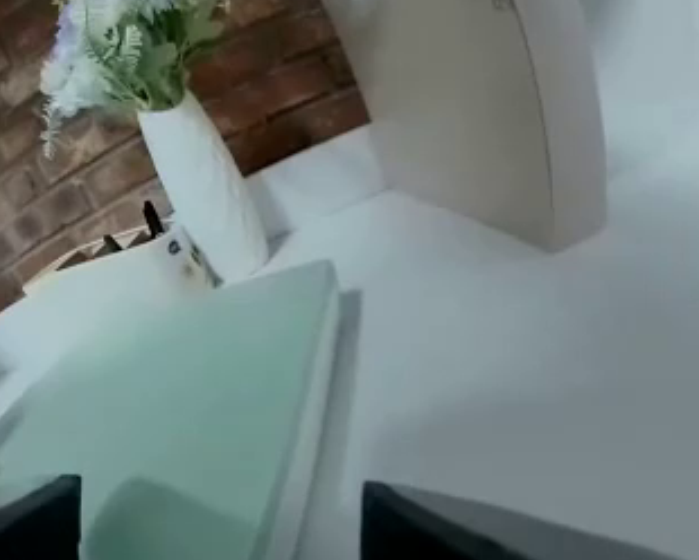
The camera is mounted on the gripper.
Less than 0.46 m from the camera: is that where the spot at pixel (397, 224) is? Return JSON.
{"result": true}
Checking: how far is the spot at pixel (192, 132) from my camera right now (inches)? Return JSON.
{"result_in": 10.4}
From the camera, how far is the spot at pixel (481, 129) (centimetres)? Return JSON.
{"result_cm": 24.3}
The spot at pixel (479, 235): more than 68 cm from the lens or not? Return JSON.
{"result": false}
